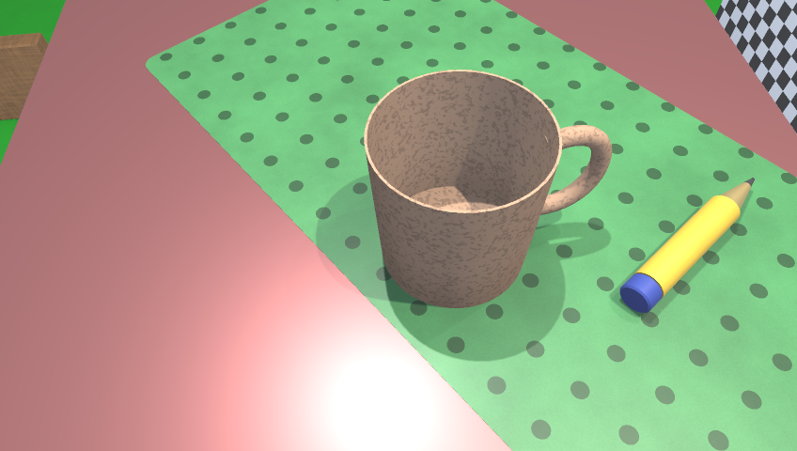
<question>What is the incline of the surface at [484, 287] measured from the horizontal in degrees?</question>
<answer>88°</answer>
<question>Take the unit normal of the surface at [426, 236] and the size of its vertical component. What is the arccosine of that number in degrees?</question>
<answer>88°</answer>
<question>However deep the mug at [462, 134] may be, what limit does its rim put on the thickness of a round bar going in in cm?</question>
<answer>8.5cm</answer>
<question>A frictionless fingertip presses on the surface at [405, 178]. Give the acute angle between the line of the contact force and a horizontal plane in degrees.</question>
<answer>2°</answer>
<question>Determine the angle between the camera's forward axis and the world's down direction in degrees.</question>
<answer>36°</answer>
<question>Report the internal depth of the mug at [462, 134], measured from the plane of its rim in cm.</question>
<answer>8.4cm</answer>
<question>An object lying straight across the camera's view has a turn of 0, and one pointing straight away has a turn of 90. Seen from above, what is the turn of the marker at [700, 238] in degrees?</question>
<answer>42°</answer>
